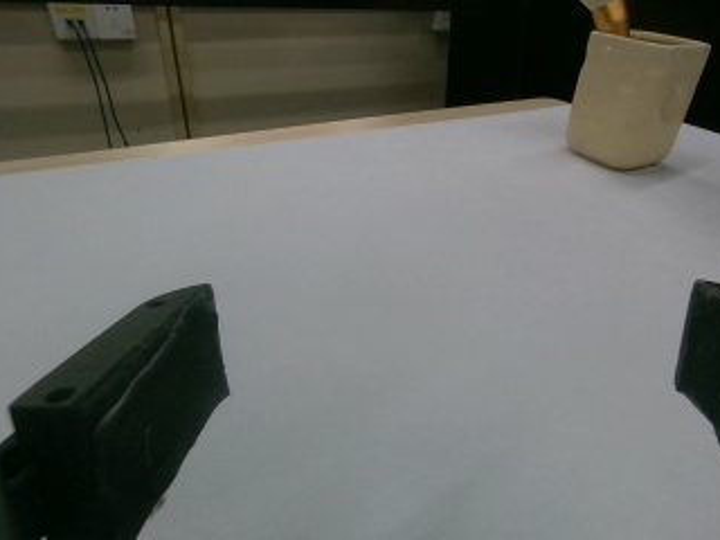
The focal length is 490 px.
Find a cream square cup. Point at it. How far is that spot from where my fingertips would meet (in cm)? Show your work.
Where the fingertips would meet: pixel (442, 302), depth ≈ 11.4 cm
Cream square cup: pixel (640, 73), depth ≈ 40.2 cm
Forward = object depth − fingertip depth = 40.2 − 11.4 = 28.8 cm
Right of the fingertips ≈ 18.8 cm
Down from the fingertips ≈ -17.1 cm
Straight-line distance = √(forward² + right² + down²) = √(28.8² + 18.8² + (-17.1)²) = 38.4 cm
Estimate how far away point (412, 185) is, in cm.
38.6
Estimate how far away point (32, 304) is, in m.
0.234
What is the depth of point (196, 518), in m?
0.155
